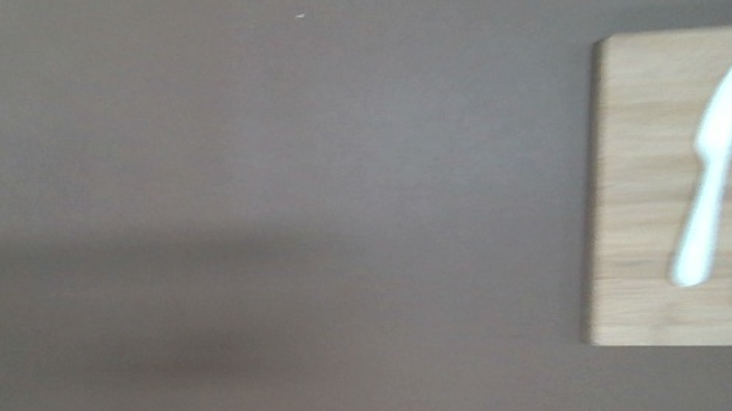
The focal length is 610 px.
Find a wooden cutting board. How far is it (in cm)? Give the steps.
Position in the image: (656, 77)
Opposite edges: (680, 31), (680, 344)
Apparent size = 344 - 31 = 313 px
True size ≈ 23.8 cm
Depth = focal length · true size / apparent size = 610 · 23.8 / 313 = 46.4 cm
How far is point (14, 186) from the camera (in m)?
0.524
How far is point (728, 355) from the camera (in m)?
0.480
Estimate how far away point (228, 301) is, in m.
0.518
